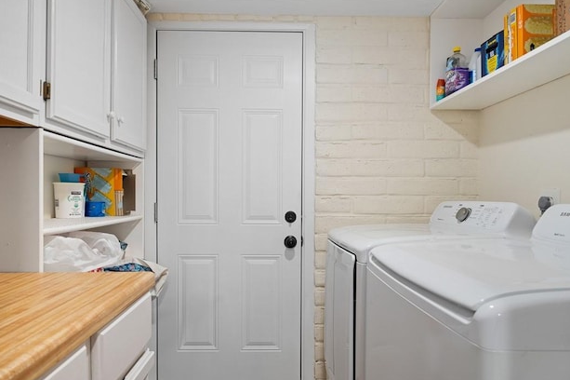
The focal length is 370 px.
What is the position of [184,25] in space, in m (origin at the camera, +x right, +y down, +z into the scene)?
(-0.57, -0.93, 2.11)

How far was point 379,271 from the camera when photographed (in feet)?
3.75

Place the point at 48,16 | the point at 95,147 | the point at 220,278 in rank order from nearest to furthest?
the point at 48,16 < the point at 95,147 < the point at 220,278

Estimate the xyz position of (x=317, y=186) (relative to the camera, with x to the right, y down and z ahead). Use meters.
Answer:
(0.19, -0.02, 2.14)

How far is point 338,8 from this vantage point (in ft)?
6.75

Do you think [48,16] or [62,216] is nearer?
[48,16]

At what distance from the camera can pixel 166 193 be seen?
212cm

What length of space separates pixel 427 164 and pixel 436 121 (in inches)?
10.0

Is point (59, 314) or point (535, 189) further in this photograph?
point (535, 189)

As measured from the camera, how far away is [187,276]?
2110mm

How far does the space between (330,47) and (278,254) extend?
122cm

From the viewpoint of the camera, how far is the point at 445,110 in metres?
2.17

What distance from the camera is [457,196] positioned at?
2.18m

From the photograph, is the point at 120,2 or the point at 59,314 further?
the point at 120,2

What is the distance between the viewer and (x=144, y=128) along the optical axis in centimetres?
203

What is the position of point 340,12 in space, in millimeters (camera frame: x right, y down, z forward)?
(313, -994, 2101)

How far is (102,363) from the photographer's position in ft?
2.64

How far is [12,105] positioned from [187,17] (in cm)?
137

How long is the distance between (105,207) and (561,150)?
6.82ft

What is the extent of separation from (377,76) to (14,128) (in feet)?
5.79

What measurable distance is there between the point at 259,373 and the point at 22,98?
178 centimetres

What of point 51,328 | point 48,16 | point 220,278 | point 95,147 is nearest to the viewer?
point 51,328

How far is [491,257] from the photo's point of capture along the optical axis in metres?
0.93
